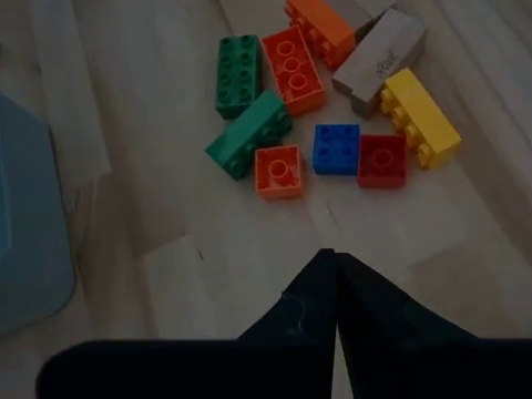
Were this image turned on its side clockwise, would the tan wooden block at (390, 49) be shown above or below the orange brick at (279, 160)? Below
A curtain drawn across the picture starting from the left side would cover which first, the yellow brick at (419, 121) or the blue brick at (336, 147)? The blue brick
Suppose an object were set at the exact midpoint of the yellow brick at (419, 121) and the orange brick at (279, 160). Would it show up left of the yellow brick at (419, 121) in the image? Yes
